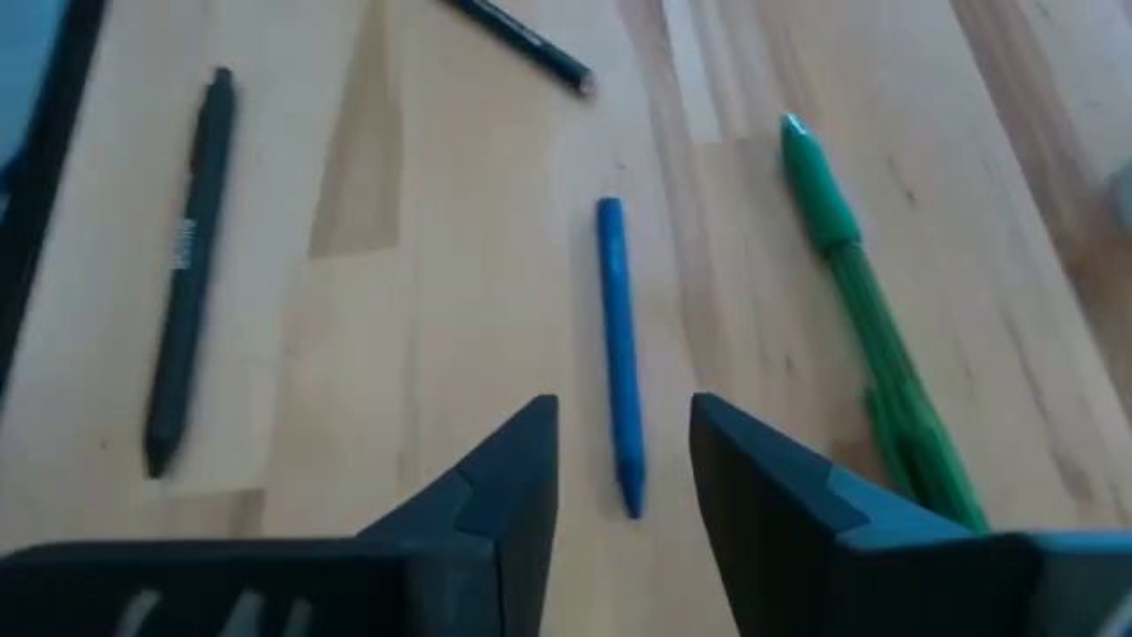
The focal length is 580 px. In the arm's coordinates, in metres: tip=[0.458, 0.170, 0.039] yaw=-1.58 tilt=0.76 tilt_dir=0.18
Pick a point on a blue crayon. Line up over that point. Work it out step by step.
Blue crayon: pixel (616, 337)
Where the gripper would land: (647, 450)
Gap right in the picture ≈ -0.007 m
Gap up in the picture ≈ 0.031 m
Picture right, in the arm's axes = (cos(yaw), sin(yaw)) = (cos(-1.58), sin(-1.58)) = (-0.009, -1.000)
Picture up, in the arm's axes = (-sin(yaw), cos(yaw)) = (1.000, -0.009)
Move = gap right × picture right + gap up × picture up = -0.007 × (-0.009, -1.000) + 0.031 × (1.000, -0.009) = (0.031, 0.007) m
Target = tip + move = (0.458, 0.170) + (0.031, 0.007) = (0.489, 0.177) m
Distance to move = √(0.031² + 0.007²) = 0.032 m
Already lined up (within 0.02 m)? 0.032 ≥ 0.02, so no
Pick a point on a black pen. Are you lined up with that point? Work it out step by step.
Black pen: pixel (186, 266)
Where the gripper would land: (647, 450)
Gap right in the picture ≈ -0.144 m
Gap up in the picture ≈ 0.061 m
Picture right, in the arm's axes = (cos(yaw), sin(yaw)) = (cos(-1.58), sin(-1.58)) = (-0.009, -1.000)
Picture up, in the arm's axes = (-sin(yaw), cos(yaw)) = (1.000, -0.009)
Move = gap right × picture right + gap up × picture up = -0.144 × (-0.009, -1.000) + 0.061 × (1.000, -0.009) = (0.062, 0.143) m
Target = tip + move = (0.458, 0.170) + (0.062, 0.143) = (0.520, 0.313) m
Distance to move = √(0.062² + 0.143²) = 0.156 m
Lined up (within 0.02 m)? 0.156 ≥ 0.02, so no
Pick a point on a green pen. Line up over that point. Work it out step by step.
Green pen: pixel (865, 319)
Where the gripper would land: (647, 450)
Gap right in the picture ≈ 0.058 m
Gap up in the picture ≈ 0.033 m
Picture right, in the arm's axes = (cos(yaw), sin(yaw)) = (cos(-1.58), sin(-1.58)) = (-0.009, -1.000)
Picture up, in the arm's axes = (-sin(yaw), cos(yaw)) = (1.000, -0.009)
Move = gap right × picture right + gap up × picture up = 0.058 × (-0.009, -1.000) + 0.033 × (1.000, -0.009) = (0.032, -0.058) m
Target = tip + move = (0.458, 0.170) + (0.032, -0.058) = (0.490, 0.112) m
Distance to move = √(0.032² + (-0.058)²) = 0.066 m
Already lined up (within 0.02 m)? 0.066 ≥ 0.02, so no
